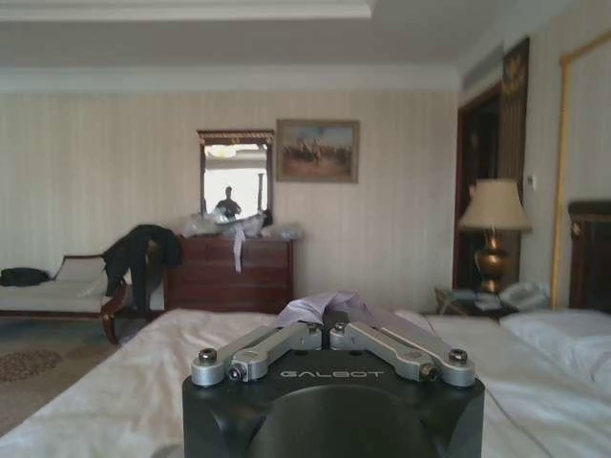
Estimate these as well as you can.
Estimate how far from the lens the spot at pixel x=142, y=78 is.
Answer:
~373 cm
Depth reading at the spot at pixel x=195, y=114?
Answer:
~374 cm
How far off is the spot at pixel x=142, y=78 from the spot at pixel x=329, y=210?
Answer:
~230 cm
depth check: the spot at pixel x=156, y=56 vs the spot at pixel x=537, y=408, which is farther
Answer:
the spot at pixel x=156, y=56
Who's closer to the camera, the spot at pixel x=329, y=210 or the spot at pixel x=527, y=405?
Answer:
the spot at pixel x=527, y=405
